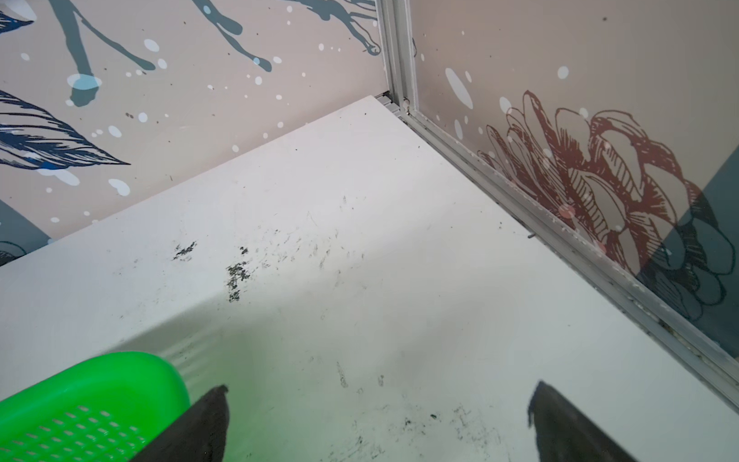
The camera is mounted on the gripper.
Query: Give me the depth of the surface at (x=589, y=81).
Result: 243 mm
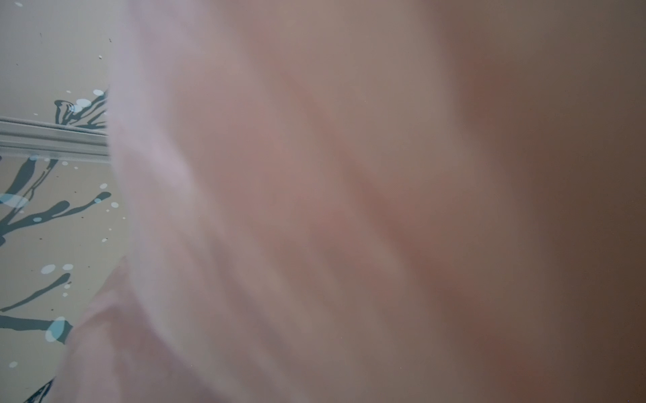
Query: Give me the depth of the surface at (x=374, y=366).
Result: 67 mm
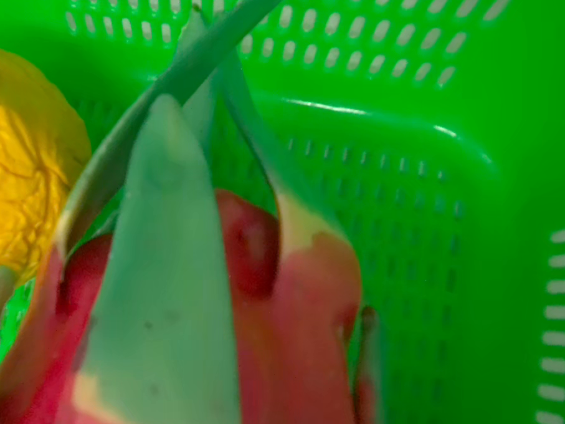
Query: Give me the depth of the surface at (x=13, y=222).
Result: 93 mm
